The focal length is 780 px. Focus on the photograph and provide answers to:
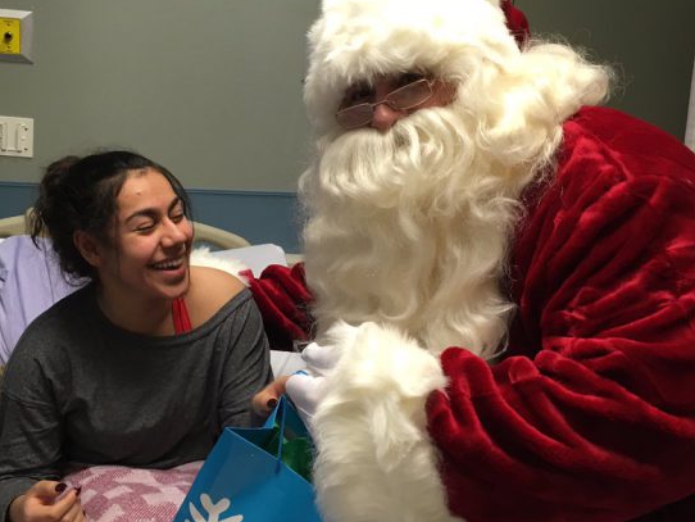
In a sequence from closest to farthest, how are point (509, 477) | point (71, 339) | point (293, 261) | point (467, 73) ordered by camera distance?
point (509, 477), point (467, 73), point (71, 339), point (293, 261)

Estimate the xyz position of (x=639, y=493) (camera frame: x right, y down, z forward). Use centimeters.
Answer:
(33, 26, 91)

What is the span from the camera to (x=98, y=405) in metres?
1.36

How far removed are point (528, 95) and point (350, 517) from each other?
24.1 inches

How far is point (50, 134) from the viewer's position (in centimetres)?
243

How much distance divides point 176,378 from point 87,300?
0.71 feet

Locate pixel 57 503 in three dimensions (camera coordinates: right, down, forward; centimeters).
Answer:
(-46, 38, 122)

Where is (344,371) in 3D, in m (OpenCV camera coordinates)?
(0.00, 0.14, 0.99)

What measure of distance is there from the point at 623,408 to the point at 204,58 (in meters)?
1.96

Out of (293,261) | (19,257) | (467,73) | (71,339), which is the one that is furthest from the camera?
(293,261)

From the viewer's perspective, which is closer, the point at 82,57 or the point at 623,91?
the point at 82,57

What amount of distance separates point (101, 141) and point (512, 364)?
6.22 feet

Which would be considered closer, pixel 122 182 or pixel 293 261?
pixel 122 182

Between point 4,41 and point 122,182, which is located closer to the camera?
point 122,182

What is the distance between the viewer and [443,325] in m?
1.12

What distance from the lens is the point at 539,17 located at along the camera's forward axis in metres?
2.76

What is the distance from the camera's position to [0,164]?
2421 mm

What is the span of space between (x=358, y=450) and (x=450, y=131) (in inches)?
17.7

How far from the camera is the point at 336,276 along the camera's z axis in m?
1.21

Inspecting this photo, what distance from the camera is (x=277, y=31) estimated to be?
252 centimetres

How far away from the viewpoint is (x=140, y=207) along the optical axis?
1272mm

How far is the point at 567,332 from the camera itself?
953 millimetres

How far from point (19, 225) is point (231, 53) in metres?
0.87
